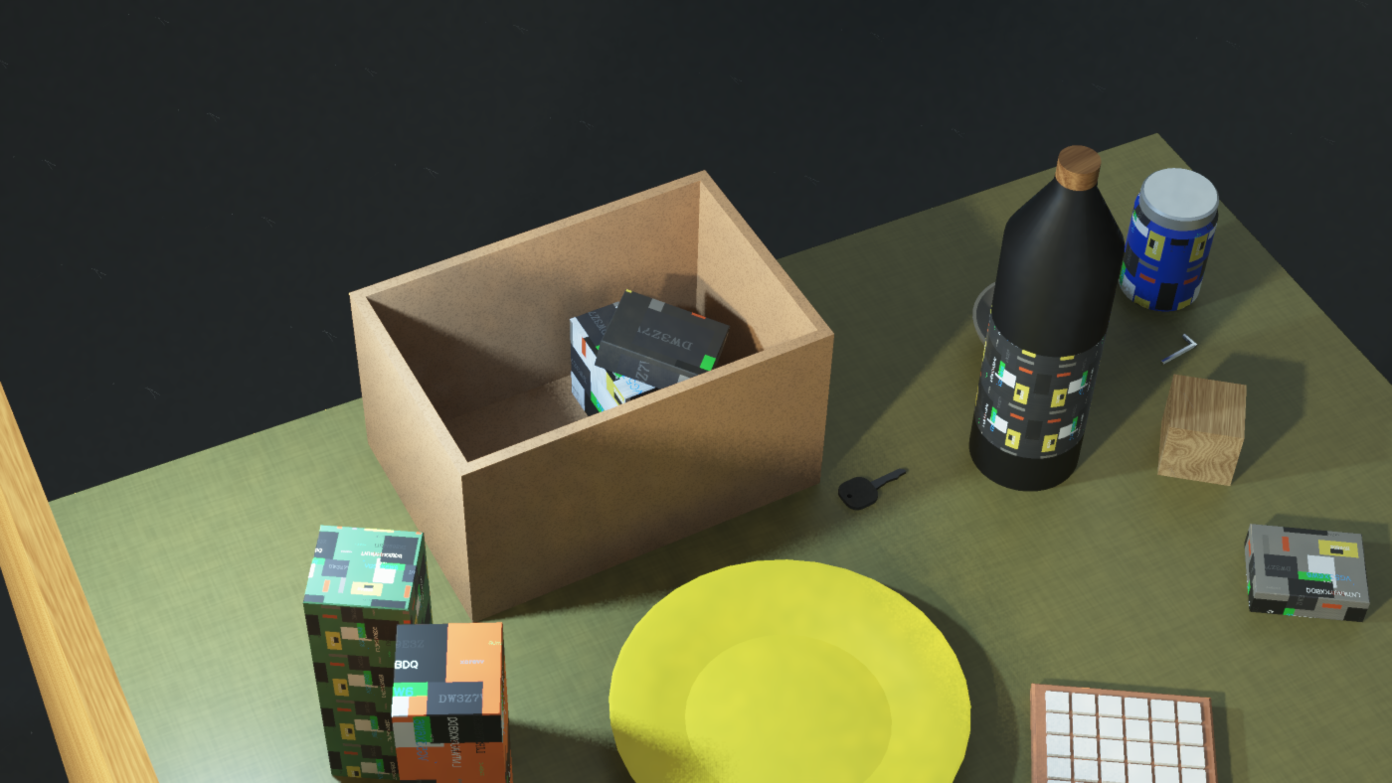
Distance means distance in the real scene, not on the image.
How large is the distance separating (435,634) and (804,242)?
158.7 centimetres

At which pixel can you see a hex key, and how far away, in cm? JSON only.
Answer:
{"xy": [1182, 351], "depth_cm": 194.4}

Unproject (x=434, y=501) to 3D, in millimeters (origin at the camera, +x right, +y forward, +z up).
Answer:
(-193, 1720, -81)

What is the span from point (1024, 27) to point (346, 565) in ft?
6.620

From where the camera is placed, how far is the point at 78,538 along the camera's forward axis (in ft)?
5.869

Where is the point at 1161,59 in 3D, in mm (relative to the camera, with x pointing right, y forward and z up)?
(651, 3269, 465)

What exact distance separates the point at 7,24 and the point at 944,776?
6.993 feet

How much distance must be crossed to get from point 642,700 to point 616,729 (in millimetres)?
38

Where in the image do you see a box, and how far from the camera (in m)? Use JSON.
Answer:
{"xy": [362, 638], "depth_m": 1.525}

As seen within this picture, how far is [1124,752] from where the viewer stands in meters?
1.662

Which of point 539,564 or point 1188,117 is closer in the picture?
point 539,564

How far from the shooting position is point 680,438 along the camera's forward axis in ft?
5.620

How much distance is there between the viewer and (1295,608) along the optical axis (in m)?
1.758

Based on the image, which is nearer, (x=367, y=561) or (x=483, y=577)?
(x=367, y=561)

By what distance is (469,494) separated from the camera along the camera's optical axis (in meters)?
1.636

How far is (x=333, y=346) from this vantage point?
2861mm

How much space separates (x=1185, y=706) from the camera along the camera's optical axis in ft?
5.533

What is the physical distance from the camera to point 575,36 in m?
3.273
